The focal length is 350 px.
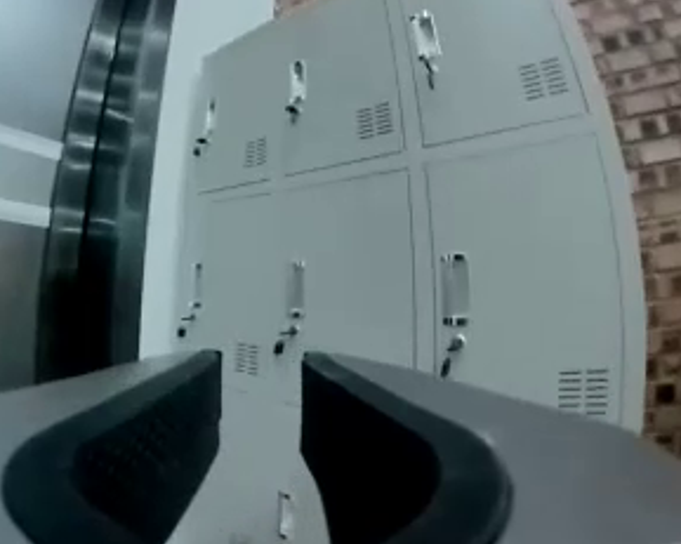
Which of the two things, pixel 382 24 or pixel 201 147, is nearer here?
pixel 382 24

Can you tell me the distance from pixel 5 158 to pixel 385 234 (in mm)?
926

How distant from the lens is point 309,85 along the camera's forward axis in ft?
2.275

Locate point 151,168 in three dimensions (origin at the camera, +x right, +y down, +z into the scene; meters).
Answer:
(-0.472, -0.247, 0.783)

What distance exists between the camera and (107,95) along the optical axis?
80.9cm

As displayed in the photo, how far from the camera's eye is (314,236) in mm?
677

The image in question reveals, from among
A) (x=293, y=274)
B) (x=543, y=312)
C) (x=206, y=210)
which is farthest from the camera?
(x=206, y=210)

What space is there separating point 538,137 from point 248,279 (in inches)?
23.40

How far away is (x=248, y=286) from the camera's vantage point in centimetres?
74.8

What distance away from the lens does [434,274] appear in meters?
0.574

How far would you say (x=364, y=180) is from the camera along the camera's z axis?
632mm

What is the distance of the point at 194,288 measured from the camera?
831mm

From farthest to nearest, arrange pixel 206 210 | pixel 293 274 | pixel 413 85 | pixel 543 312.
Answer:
pixel 206 210 → pixel 293 274 → pixel 413 85 → pixel 543 312

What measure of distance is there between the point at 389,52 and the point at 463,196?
0.316 meters

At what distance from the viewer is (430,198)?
577mm

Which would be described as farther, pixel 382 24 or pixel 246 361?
pixel 246 361

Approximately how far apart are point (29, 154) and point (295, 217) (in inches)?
28.93

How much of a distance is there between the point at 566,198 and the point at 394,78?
0.359 meters

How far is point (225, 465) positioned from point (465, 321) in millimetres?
589

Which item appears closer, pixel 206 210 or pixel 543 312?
pixel 543 312

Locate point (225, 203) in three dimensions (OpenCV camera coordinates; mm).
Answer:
(-269, -154, 795)

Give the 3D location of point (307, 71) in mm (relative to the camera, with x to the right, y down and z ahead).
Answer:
(-59, -435, 695)

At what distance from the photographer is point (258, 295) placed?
2.415 ft
